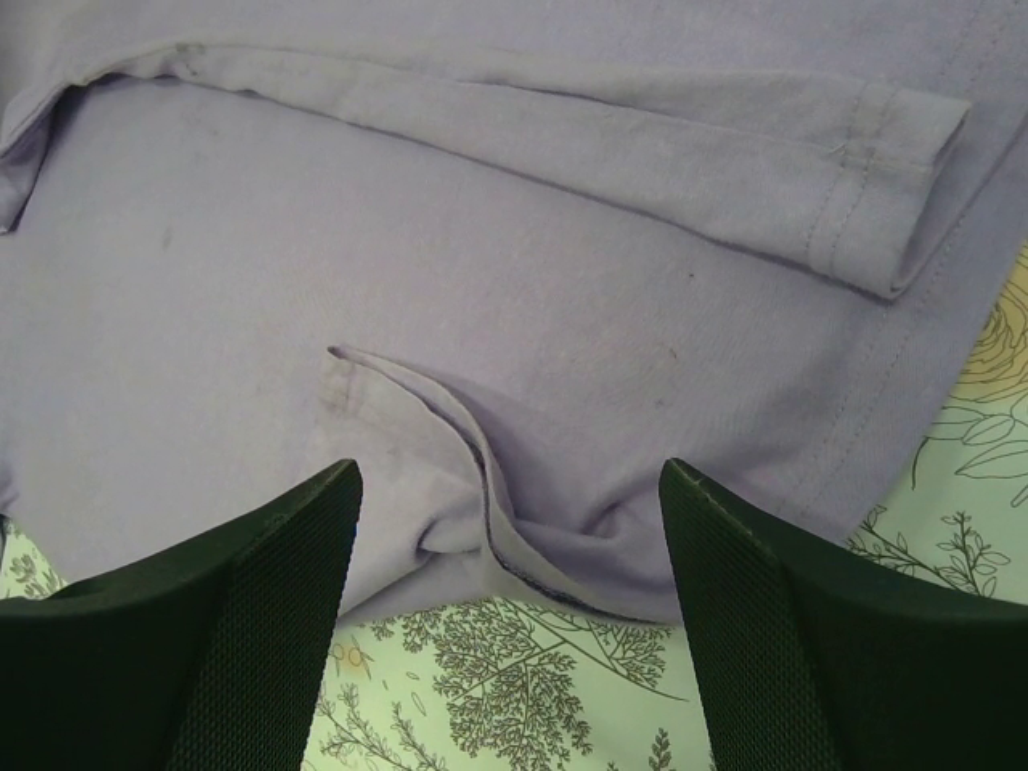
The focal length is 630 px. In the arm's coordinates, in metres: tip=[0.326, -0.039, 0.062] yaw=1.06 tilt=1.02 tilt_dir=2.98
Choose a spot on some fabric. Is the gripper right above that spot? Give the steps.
Fabric: at (209, 236)
Spot straight below the gripper: (591, 463)
Gap right in the picture ~ -0.188 m
Gap up in the picture ~ 0.099 m
Picture right, in the arm's axes = (cos(yaw), sin(yaw)) = (cos(1.06), sin(1.06)) = (0.489, 0.872)
Picture up, in the arm's axes = (-sin(yaw), cos(yaw)) = (-0.872, 0.489)
Move = gap right * picture right + gap up * picture up = -0.188 * (0.489, 0.872) + 0.099 * (-0.872, 0.489) = (-0.178, -0.116) m
Goal = tip + move = (0.326, -0.039) + (-0.178, -0.116) = (0.148, -0.155) m
Length of the move = sqrt((-0.178)**2 + (-0.116)**2) = 0.212 m
Lined up (within 0.02 m)? 0.212 >= 0.02, so no
